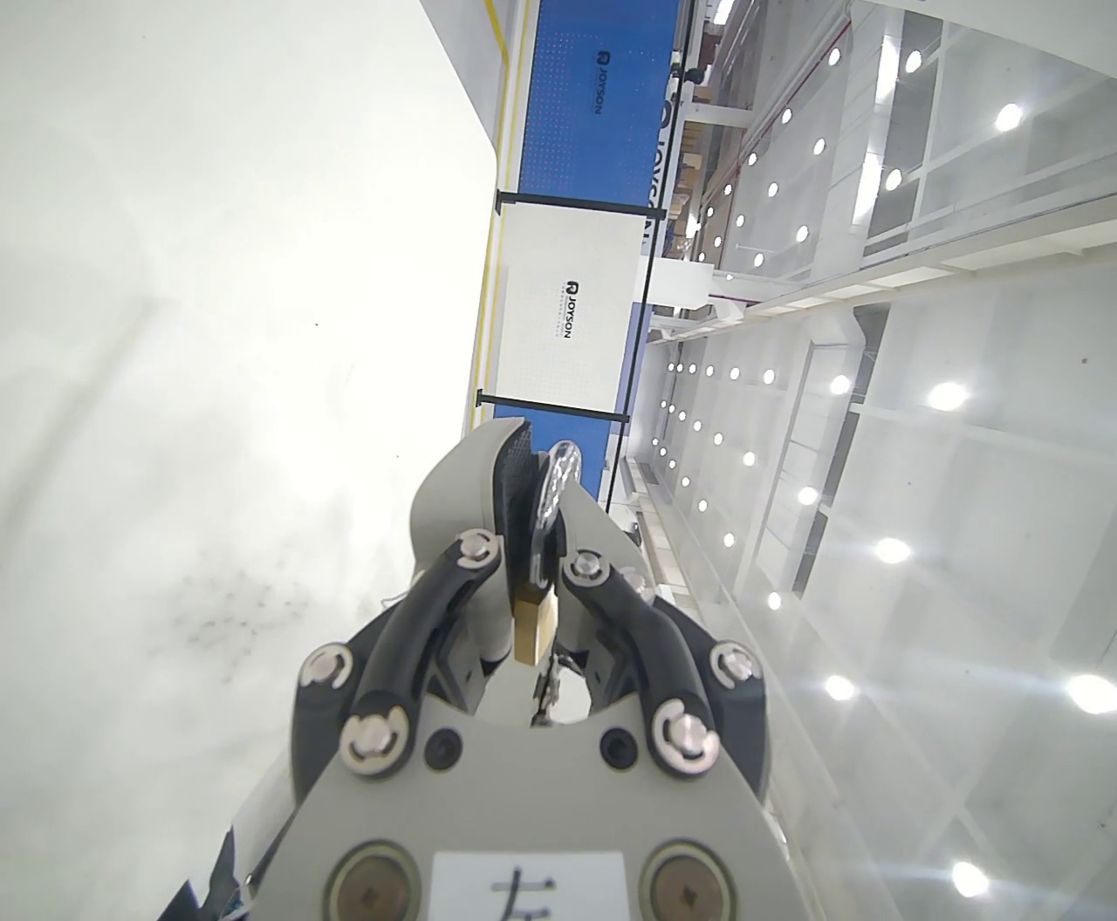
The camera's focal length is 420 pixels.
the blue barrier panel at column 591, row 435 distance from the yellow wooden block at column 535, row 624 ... 114.8 in
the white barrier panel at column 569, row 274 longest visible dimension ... 47.7 in
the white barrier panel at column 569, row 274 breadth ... 33.2 in
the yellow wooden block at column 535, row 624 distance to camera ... 4.5 in
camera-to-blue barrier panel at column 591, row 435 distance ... 118.1 in
